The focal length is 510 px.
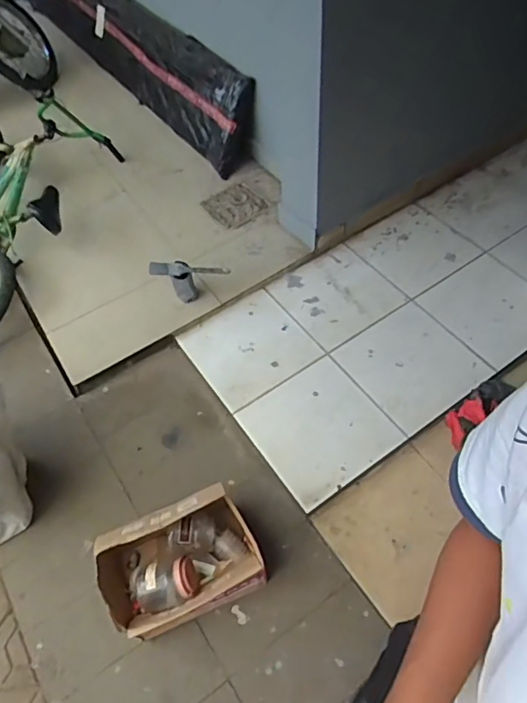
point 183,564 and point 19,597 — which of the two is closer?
point 183,564

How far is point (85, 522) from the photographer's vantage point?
1557 mm

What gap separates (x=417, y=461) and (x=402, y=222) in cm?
103.0

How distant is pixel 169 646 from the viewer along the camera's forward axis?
4.419 ft

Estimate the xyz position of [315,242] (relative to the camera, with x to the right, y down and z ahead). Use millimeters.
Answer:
(212, -447, 2079)

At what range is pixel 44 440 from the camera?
1699 millimetres

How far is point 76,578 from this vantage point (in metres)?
1.47

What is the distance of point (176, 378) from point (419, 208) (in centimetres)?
127.5

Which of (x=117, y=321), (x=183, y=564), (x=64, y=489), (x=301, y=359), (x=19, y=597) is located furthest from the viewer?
(x=117, y=321)

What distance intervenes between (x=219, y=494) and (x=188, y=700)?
516 mm

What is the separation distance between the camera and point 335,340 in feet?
6.05

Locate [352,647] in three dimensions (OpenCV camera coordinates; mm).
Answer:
(230, 771, 1320)

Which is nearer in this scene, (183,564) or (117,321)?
(183,564)

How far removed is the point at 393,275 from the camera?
77.73 inches

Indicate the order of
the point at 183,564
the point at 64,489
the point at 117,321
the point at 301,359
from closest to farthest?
the point at 183,564, the point at 64,489, the point at 301,359, the point at 117,321

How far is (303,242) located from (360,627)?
139.2 centimetres

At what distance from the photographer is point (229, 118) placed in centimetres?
228.8

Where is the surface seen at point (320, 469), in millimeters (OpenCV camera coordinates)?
(178, 370, 1585)

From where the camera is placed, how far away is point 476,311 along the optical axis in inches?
72.58

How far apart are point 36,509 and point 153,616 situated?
1.860 ft

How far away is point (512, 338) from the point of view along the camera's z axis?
175.7 centimetres

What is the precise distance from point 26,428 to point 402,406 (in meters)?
1.26

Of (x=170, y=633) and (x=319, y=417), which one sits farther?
(x=319, y=417)
